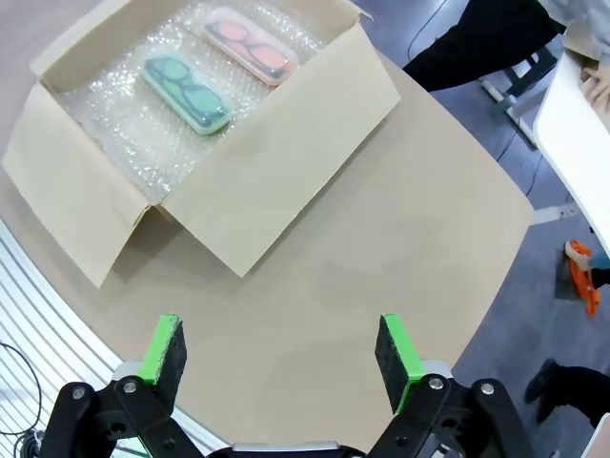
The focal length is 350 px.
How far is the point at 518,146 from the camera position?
1677mm

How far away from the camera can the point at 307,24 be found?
46.2cm

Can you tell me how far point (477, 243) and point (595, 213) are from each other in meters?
0.423

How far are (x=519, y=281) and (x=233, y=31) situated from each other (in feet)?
5.723

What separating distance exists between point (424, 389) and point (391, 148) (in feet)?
1.468

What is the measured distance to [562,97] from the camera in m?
0.637

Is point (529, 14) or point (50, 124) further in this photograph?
point (529, 14)

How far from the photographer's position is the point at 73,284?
14.99 inches

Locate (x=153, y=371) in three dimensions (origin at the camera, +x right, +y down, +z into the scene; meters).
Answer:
(-0.050, 0.044, 0.100)

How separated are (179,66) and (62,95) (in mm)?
173

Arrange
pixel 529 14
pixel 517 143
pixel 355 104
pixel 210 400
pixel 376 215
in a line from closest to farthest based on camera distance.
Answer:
1. pixel 210 400
2. pixel 355 104
3. pixel 376 215
4. pixel 529 14
5. pixel 517 143

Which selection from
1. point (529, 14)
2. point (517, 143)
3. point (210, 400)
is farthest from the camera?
point (517, 143)

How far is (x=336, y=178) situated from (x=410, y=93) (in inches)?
8.09

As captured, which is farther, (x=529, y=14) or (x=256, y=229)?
(x=529, y=14)

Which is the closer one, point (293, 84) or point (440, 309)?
point (293, 84)

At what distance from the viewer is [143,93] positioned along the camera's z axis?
0.423 meters

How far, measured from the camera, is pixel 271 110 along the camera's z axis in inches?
14.34

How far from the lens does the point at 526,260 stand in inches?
62.35

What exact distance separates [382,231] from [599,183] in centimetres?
65.7

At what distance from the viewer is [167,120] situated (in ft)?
1.395

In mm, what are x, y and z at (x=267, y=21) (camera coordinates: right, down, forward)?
(-60, -334, 465)

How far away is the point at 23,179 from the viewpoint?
0.324 meters

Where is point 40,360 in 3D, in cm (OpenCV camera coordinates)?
(-48.9, 22.8, 47.3)
